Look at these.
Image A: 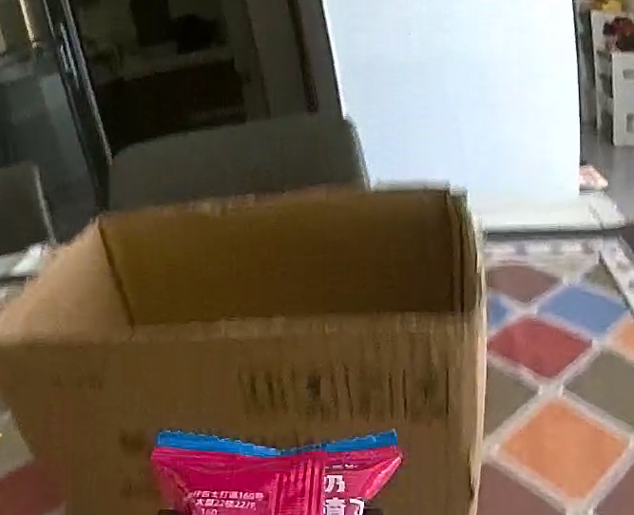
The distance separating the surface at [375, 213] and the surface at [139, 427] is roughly 177 mm.
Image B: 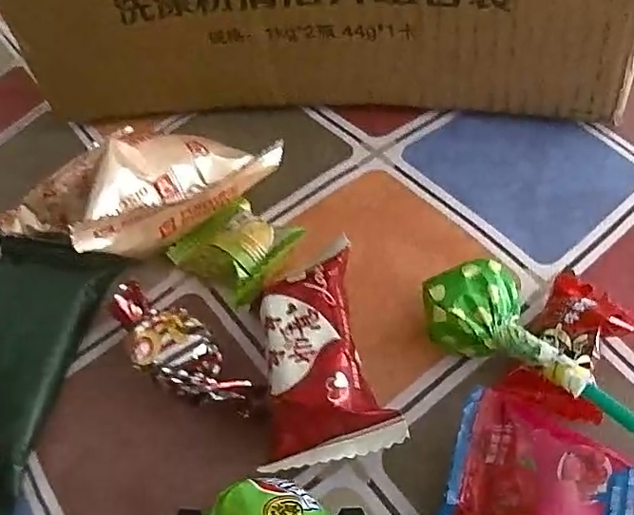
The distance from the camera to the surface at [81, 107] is 233 mm.
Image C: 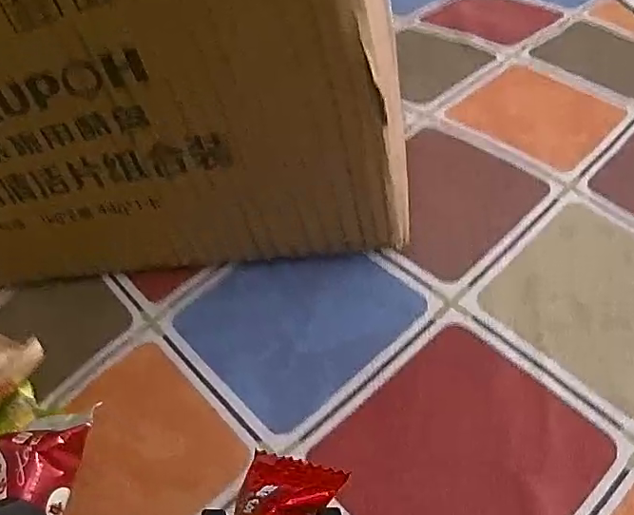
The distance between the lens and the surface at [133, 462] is 167 mm.
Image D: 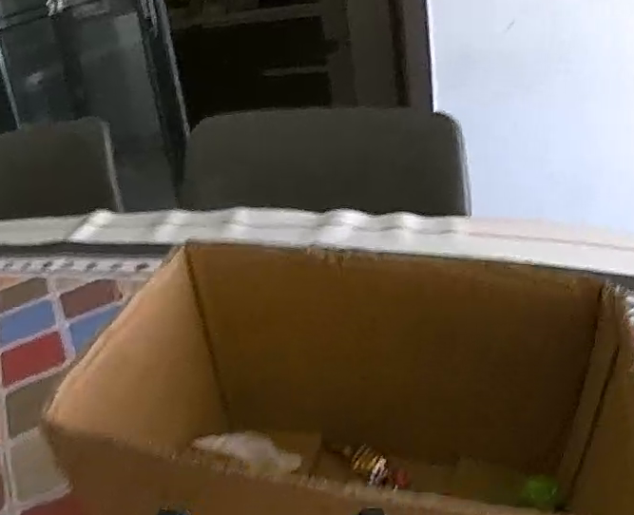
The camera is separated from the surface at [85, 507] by 233 mm.
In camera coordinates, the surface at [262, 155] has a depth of 755 mm.
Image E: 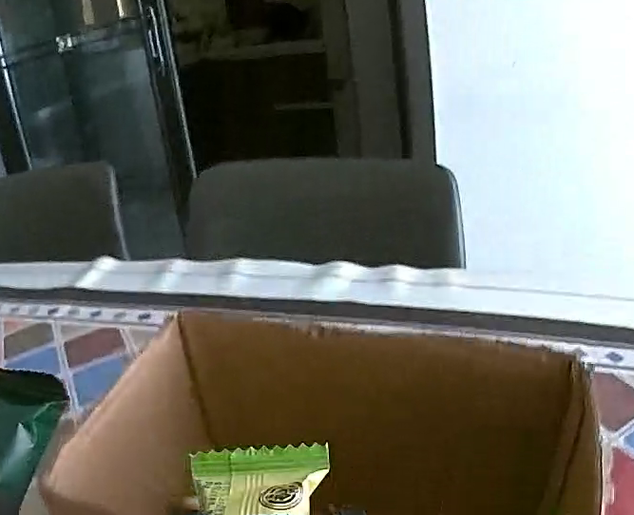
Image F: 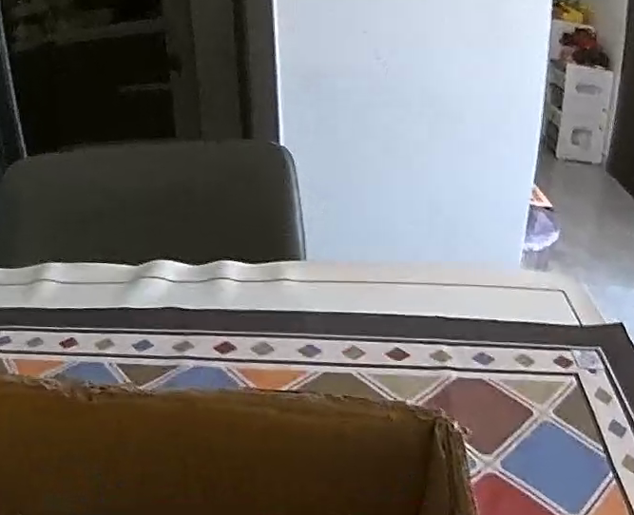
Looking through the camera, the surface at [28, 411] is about 220 mm away.
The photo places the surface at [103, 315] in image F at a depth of 531 mm.
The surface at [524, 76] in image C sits 275 mm from the camera.
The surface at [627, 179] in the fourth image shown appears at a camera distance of 1308 mm.
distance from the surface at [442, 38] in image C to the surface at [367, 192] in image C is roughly 179 mm
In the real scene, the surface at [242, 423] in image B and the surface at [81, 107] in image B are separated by 161 mm, point to point.
